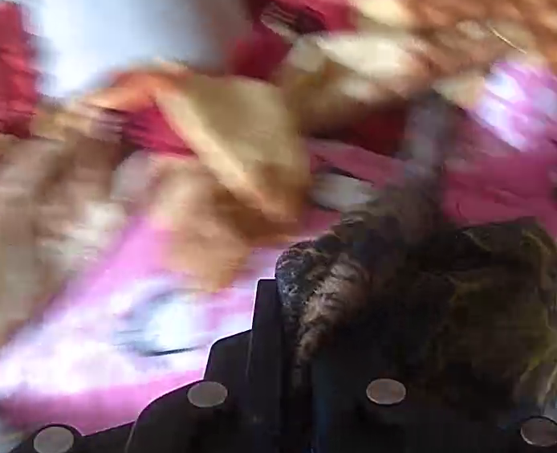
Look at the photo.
**Question:** i need the depth for the surface at column 118, row 41
Give it in cm.
**Answer:** 54.9

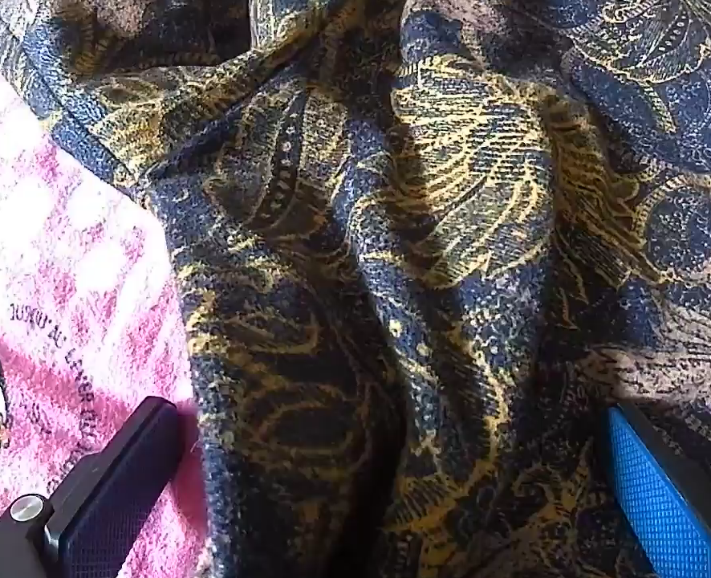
**Question:** i need the depth for the surface at column 550, row 108
Give it in cm.
**Answer:** 12.0

